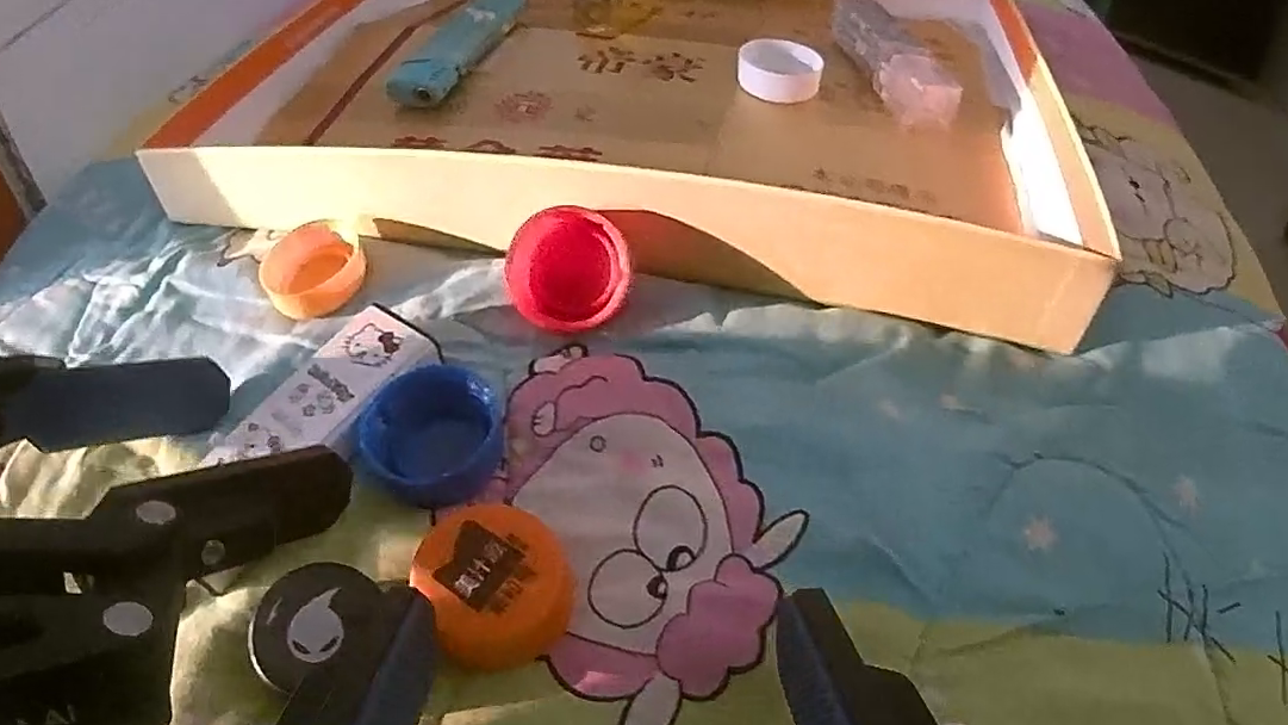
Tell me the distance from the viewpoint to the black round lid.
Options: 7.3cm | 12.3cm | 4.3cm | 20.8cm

12.3cm

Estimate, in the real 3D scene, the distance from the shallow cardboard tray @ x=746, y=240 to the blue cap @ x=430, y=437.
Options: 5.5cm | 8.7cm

8.7cm

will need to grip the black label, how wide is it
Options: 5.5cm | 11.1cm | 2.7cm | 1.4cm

1.4cm

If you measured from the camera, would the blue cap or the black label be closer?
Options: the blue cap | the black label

the black label

